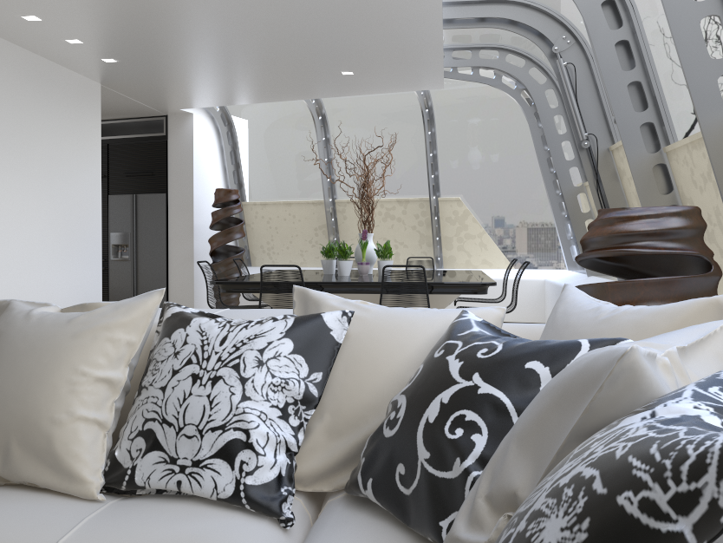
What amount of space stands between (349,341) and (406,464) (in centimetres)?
46

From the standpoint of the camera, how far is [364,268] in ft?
25.9

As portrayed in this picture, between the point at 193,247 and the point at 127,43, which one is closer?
the point at 127,43

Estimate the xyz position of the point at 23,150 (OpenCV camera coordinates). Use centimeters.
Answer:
(-313, -112, 705)

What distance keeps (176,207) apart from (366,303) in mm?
9015

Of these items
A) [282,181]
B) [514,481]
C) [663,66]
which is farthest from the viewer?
[282,181]

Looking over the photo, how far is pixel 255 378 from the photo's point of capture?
1833mm

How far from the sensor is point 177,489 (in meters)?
1.76

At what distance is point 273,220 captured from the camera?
11.6 meters

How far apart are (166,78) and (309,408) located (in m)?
7.23

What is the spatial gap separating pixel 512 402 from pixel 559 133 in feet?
27.0

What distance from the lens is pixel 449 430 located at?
153 centimetres

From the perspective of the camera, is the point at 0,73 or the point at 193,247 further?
the point at 193,247

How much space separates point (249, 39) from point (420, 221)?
464cm

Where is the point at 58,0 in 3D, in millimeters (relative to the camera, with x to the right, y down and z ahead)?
(-2260, -2020, 5648)

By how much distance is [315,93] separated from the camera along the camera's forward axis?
923cm

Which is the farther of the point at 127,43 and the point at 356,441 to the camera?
the point at 127,43

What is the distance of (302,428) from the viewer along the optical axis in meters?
1.84

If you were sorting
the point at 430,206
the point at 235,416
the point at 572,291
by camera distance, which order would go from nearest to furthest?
the point at 235,416 < the point at 572,291 < the point at 430,206

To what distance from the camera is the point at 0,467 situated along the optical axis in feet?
6.19

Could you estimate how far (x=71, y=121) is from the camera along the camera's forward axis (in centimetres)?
795

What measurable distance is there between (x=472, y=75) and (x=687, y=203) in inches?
180

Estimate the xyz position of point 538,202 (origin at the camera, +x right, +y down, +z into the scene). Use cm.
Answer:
(236, -92, 1025)
